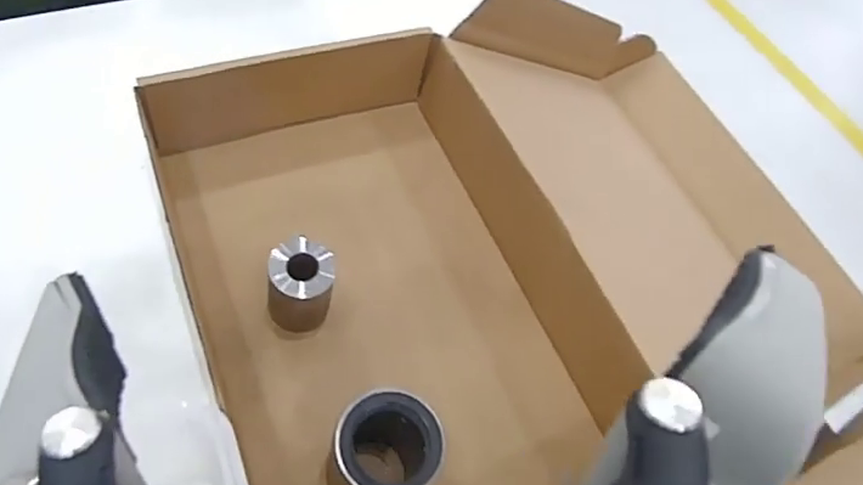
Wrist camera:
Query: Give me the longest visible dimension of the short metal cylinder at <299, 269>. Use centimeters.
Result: around 5.8 centimeters
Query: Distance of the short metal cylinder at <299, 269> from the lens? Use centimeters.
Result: around 33.0 centimeters
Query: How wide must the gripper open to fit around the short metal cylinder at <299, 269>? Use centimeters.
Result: around 3.5 centimeters
